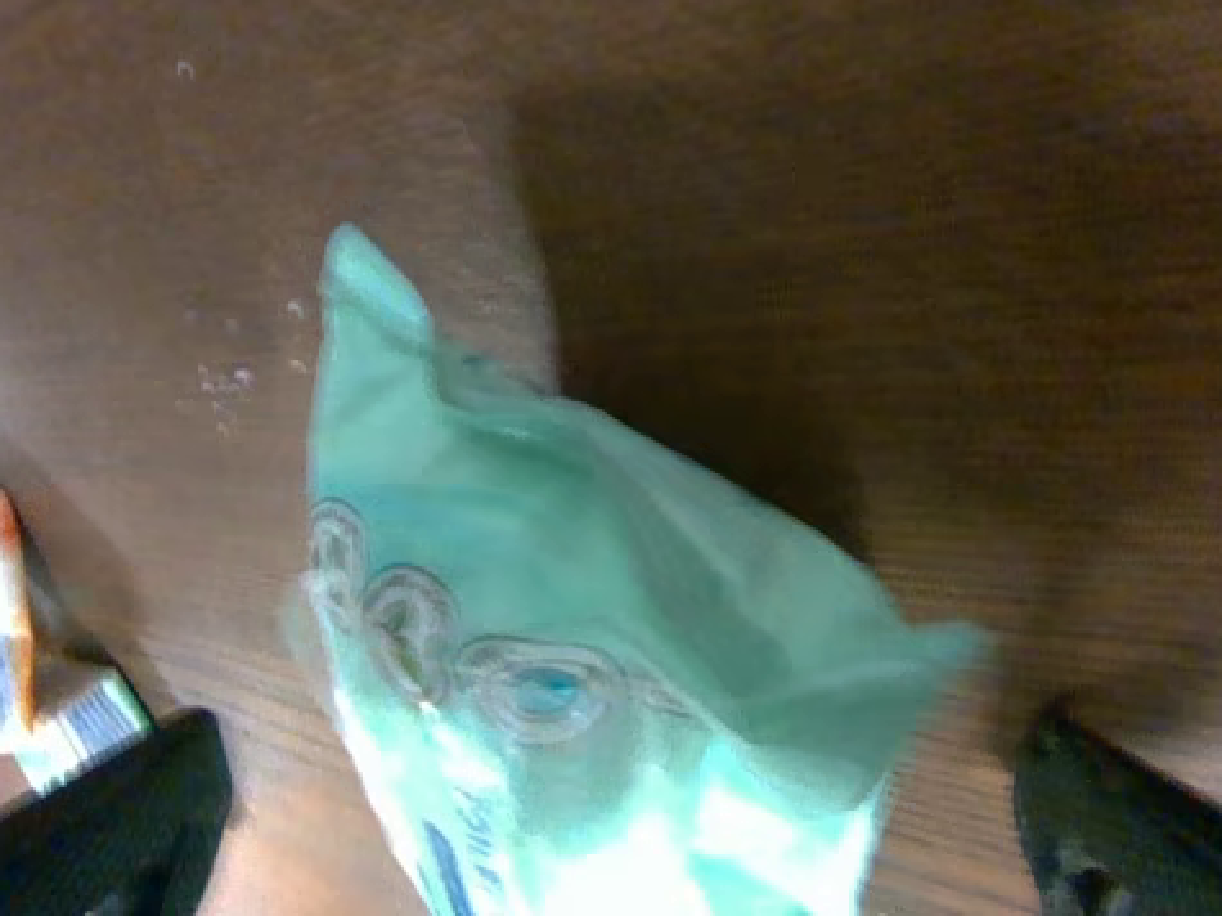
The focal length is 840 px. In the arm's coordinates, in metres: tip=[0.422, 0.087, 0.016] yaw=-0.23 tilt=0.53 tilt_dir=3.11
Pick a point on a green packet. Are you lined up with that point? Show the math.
Green packet: pixel (631, 680)
Where the gripper would land: (618, 756)
Offset right in the picture ~ 0.003 m
Offset up in the picture ~ 0.016 m
Picture right, in the arm's axes = (cos(yaw), sin(yaw)) = (cos(-0.23), sin(-0.23)) = (0.974, -0.228)
Picture up, in the arm's axes = (-sin(yaw), cos(yaw)) = (0.228, 0.974)
Move = offset right * picture right + offset up * picture up = 0.003 * (0.974, -0.228) + 0.016 * (0.228, 0.974) = (0.007, 0.015) m
Target = tip + move = (0.422, 0.087) + (0.007, 0.015) = (0.429, 0.102) m
Length of the move = sqrt(0.007**2 + 0.015**2) = 0.017 m
Lined up (within 0.02 m)? 0.017 < 0.02, so yes
